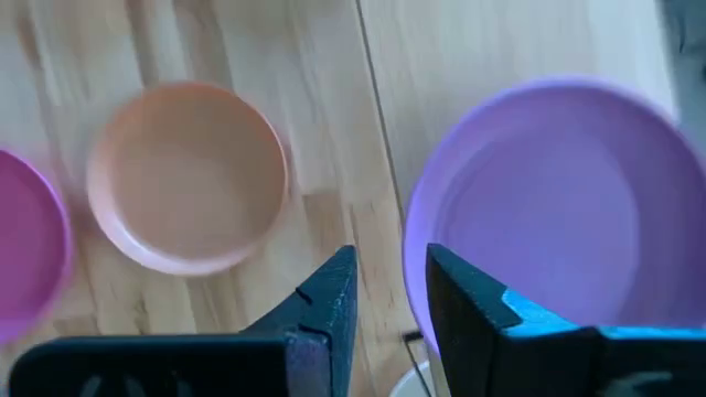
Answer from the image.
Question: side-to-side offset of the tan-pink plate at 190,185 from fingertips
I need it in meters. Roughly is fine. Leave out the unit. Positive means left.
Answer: +0.18

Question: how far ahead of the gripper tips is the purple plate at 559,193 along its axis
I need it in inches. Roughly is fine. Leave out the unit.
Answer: 5

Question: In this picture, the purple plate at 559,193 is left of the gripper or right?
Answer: right

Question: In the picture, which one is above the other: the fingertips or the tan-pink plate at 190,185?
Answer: the tan-pink plate at 190,185

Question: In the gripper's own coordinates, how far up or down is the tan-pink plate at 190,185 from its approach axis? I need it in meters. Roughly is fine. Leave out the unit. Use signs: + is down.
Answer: +0.06

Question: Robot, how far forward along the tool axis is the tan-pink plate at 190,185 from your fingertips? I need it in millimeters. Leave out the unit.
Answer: 243

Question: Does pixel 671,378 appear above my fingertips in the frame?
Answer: no

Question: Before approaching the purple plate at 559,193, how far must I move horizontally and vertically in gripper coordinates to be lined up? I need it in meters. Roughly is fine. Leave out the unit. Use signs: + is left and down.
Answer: [-0.12, +0.02]

